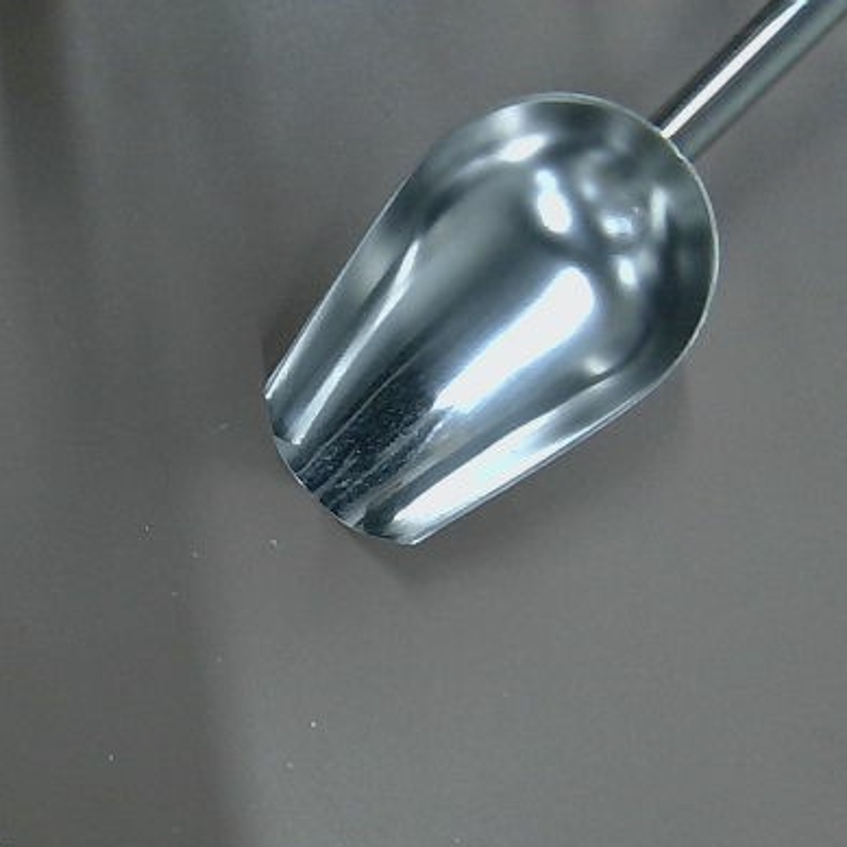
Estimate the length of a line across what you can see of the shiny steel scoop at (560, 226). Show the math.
Real size ≈ 9.4 cm
Edges: (461, 127), (686, 352)
Size in pixels = √((686 − 461)² + (352 − 127)²) = 318 px
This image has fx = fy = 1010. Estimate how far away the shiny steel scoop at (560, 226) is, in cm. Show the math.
Depth = focal length × real size ÷ size in pixels = 1010 × 9.4 ÷ 318 = 29.9 cm
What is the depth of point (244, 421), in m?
0.34
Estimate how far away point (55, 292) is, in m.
0.35
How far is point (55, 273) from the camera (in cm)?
34.6
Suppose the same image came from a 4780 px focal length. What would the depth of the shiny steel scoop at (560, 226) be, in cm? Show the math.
Depth = focal length × real size ÷ size in pixels = 4780 × 9.4 ÷ 318 = 141.3 cm
